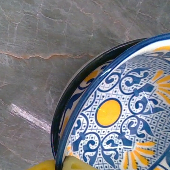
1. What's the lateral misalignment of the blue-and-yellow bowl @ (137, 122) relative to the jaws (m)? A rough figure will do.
Right by 0.06 meters.
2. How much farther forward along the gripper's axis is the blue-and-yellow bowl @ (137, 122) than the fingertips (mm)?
55 millimeters.
